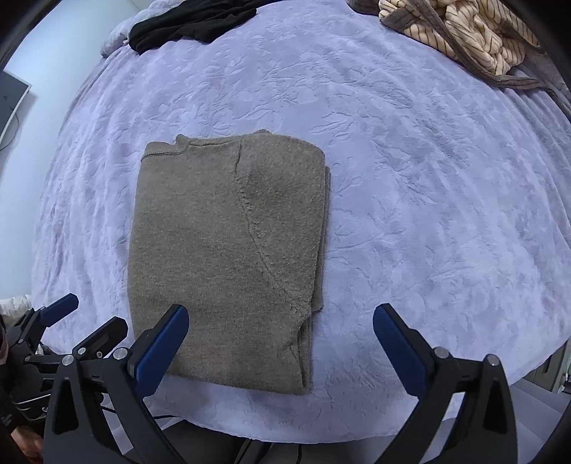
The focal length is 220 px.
proximity winner pixel (x=135, y=272) vs pixel (x=318, y=138):
Pixel (x=135, y=272)
pixel (x=170, y=263) depth estimate:
0.185 m
measured depth of pixel (x=194, y=104):
0.261 m
lens-to-pixel (x=257, y=235) distance:
0.184 m
Distance (pixel (x=194, y=104), pixel (x=135, y=272)):
0.248 m
measured distance pixel (x=256, y=227) to pixel (x=318, y=138):
0.126 m
lens-to-pixel (x=256, y=227) distance:
0.185 m
